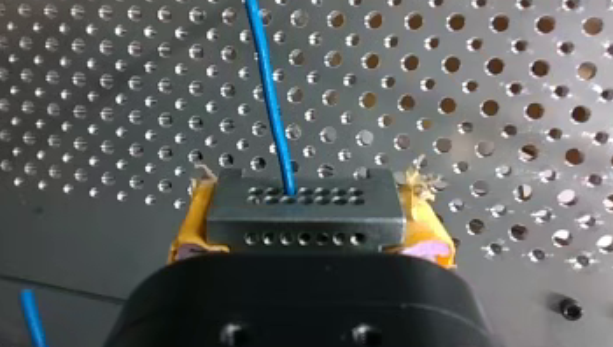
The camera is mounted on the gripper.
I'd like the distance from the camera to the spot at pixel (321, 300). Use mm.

78

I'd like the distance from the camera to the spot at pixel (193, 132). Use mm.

306

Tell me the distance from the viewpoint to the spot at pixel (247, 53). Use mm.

288

